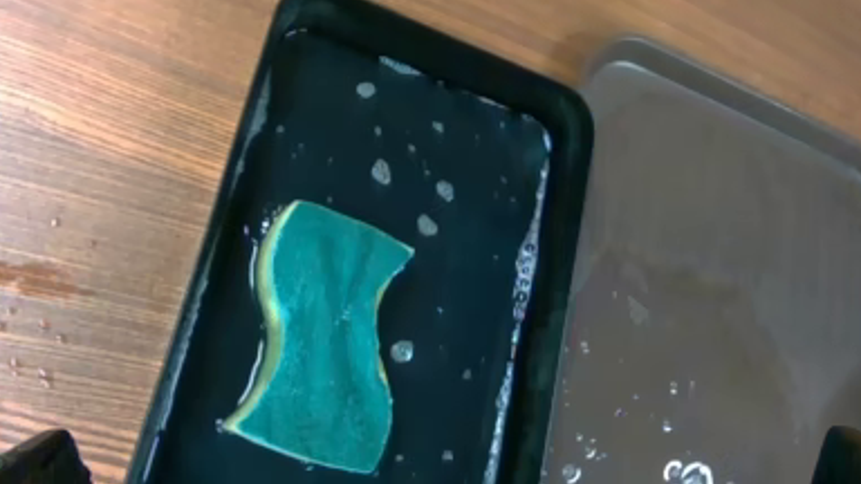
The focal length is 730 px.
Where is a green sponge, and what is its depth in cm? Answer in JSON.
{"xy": [312, 413], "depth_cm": 32.7}
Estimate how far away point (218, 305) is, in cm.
34.8
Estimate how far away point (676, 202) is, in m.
0.473
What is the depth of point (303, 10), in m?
0.388
